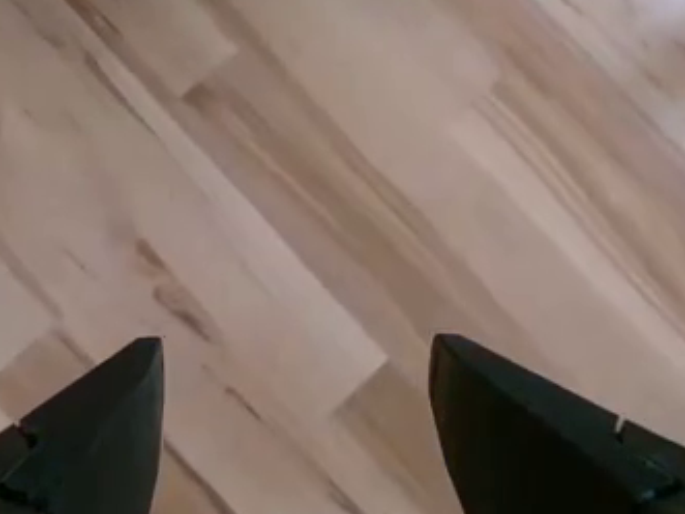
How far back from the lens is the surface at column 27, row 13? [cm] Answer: 28.5 centimeters
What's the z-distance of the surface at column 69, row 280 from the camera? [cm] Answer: 26.7 centimeters
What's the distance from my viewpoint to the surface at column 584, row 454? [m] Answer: 0.071 meters
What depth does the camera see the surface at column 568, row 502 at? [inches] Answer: 2.9 inches
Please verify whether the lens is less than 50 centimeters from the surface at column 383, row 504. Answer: yes
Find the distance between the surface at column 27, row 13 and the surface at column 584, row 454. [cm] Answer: 30.0 centimeters
